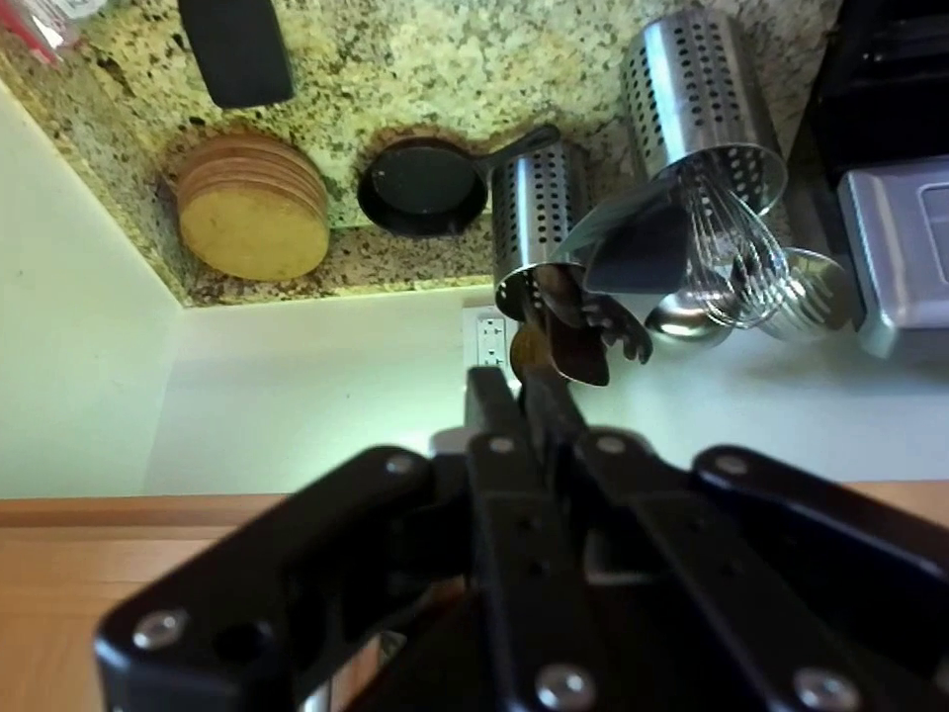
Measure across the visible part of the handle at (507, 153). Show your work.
Physical size: about 9.8 cm
Opposite edges: (477, 170), (556, 128)
Apparent size = sqrt((556 - 477)^2 + (170 - 128)^2) = 89 px
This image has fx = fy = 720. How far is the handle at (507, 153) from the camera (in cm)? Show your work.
Depth = focal length * physical size / apparent size = 720 * 9.8 / 89 = 79.3 cm
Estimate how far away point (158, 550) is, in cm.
45.9
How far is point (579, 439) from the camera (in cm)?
13.3
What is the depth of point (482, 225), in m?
0.930
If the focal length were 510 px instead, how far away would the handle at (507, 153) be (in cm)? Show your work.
Depth = focal length * physical size / apparent size = 510 * 9.8 / 89 = 56.2 cm
